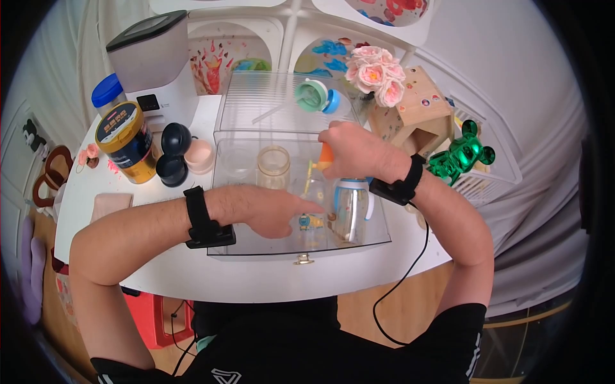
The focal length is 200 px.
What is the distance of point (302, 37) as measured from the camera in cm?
56.3

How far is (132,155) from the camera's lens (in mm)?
314

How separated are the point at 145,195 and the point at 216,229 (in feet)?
1.148

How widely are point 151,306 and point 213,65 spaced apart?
2.953ft

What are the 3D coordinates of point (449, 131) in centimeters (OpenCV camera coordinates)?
(48.0, -16.5, 45.1)

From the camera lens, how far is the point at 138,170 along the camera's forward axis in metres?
0.351

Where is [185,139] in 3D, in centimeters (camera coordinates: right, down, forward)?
(-23.4, -9.5, 36.8)

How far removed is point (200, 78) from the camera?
2.018ft

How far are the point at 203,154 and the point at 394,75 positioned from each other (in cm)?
50.6

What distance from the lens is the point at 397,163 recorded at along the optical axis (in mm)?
235

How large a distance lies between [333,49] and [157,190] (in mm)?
756

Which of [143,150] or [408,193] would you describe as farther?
[143,150]

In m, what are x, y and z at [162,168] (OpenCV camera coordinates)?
(-0.327, -0.040, 0.407)

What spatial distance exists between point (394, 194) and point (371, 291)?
39.38 inches

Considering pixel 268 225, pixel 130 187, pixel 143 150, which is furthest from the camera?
pixel 130 187

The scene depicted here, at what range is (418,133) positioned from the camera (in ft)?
1.939

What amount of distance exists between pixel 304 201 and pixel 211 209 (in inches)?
5.66

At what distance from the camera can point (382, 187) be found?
0.934 feet

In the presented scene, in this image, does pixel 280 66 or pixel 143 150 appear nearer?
pixel 143 150

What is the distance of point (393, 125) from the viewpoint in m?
0.510

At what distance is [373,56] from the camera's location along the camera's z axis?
363 mm

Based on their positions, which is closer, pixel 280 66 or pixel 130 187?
pixel 130 187

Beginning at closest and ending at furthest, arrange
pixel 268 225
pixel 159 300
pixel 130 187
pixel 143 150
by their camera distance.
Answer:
pixel 268 225 < pixel 143 150 < pixel 130 187 < pixel 159 300
